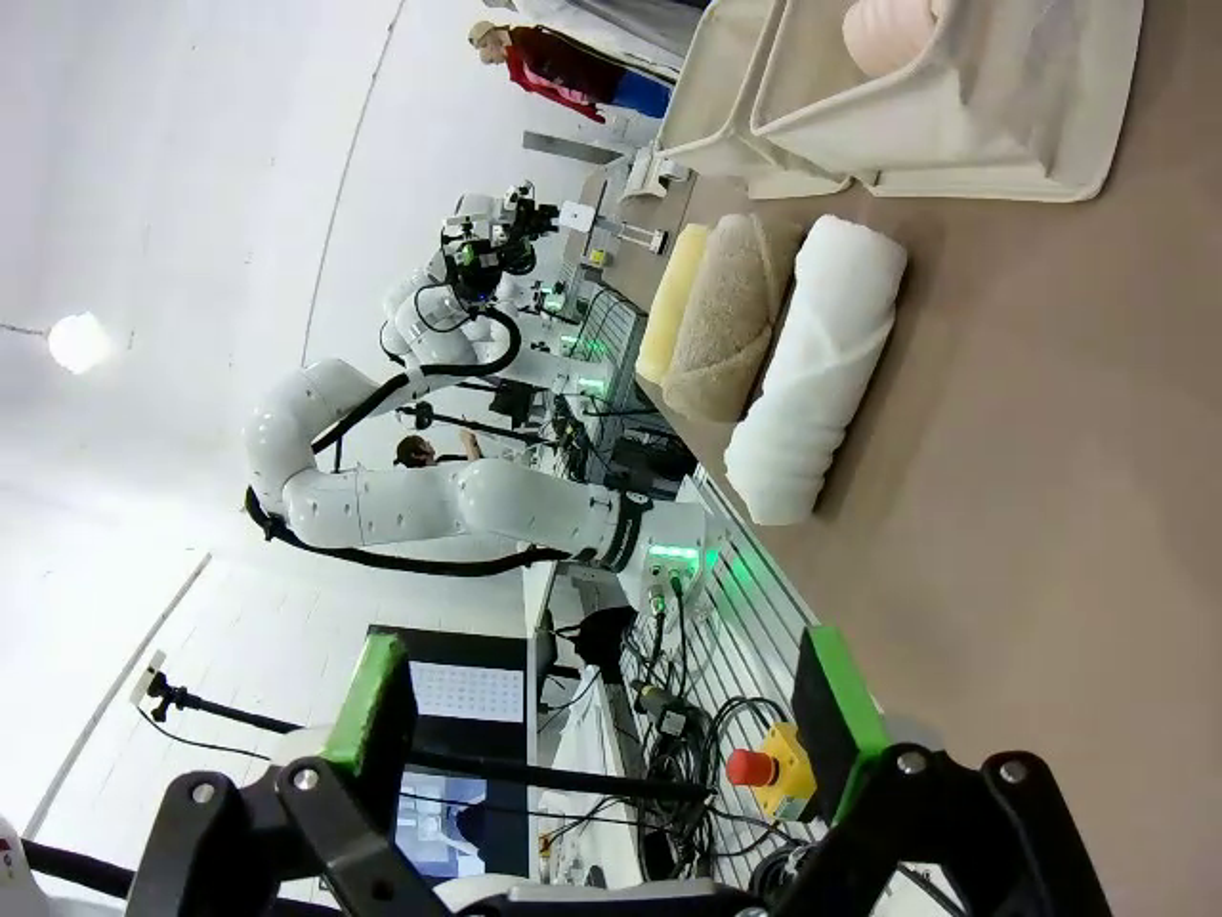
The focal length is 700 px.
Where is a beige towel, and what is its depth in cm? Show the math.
Location: (745, 272)
Endpoints: (698, 417), (761, 220)
Apparent size = √((761 - 698)² + (417 - 220)²) = 207 px
True size ≈ 20.2 cm
Distance from the camera = focal length × true size / apparent size = 700 × 20.2 / 207 = 68.3 cm
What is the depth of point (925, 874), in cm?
45.3
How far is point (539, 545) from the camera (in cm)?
104.0
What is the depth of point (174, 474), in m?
4.233
